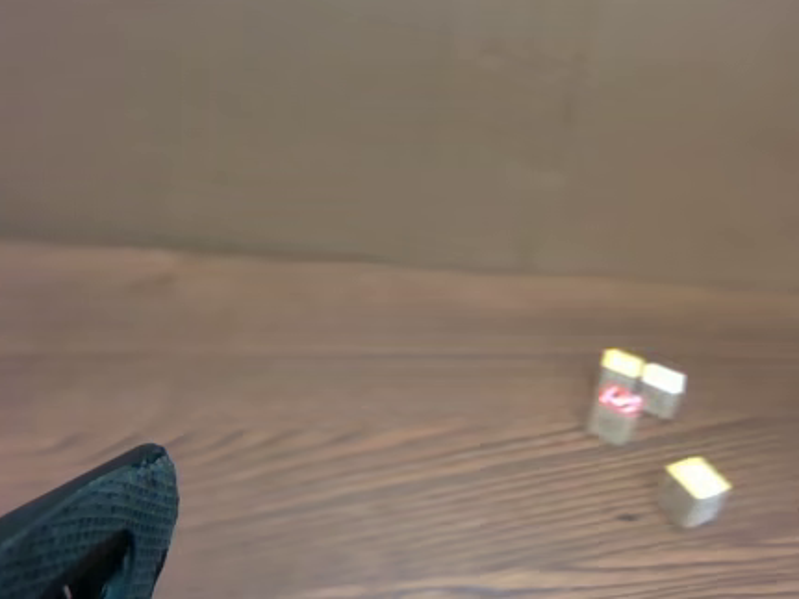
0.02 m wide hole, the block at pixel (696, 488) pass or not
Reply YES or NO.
NO
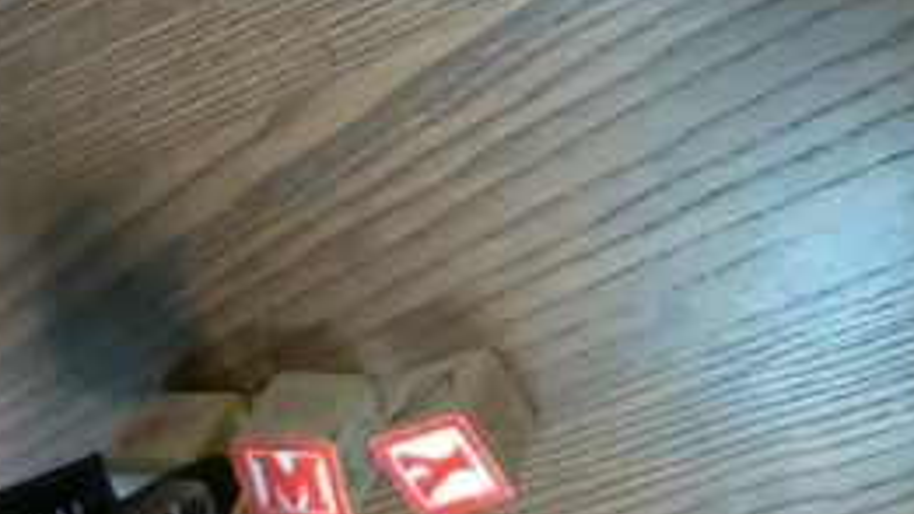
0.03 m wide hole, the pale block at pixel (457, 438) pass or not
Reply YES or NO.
NO
